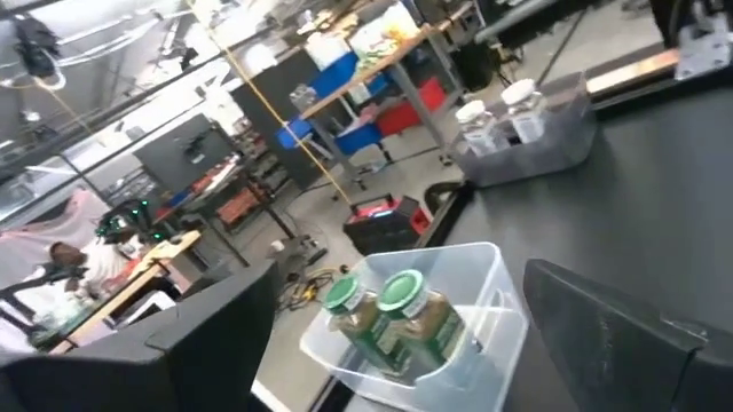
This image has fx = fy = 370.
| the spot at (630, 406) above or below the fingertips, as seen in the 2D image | below |
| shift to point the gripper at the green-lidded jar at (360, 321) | 0.02 m left and 0.16 m down |
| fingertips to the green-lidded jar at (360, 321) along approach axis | 0.19 m |
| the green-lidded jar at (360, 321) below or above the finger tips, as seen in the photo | below |
